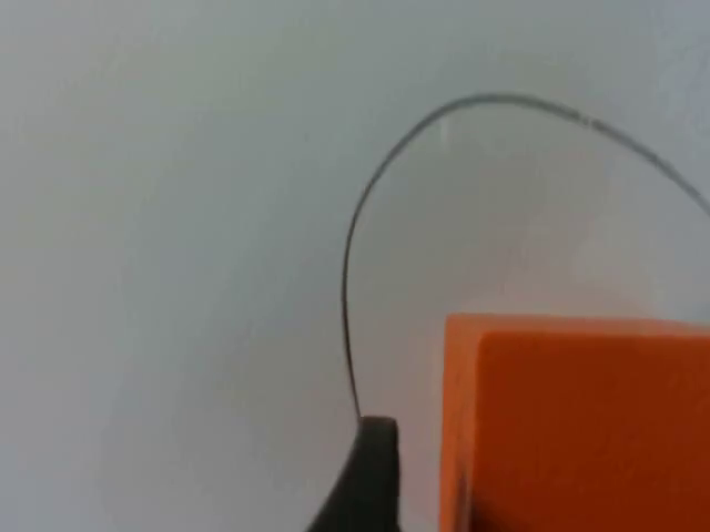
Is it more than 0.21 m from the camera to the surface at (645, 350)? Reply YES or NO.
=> NO
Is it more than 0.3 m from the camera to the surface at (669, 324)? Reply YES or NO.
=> NO
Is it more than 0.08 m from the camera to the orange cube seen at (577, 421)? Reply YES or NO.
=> YES
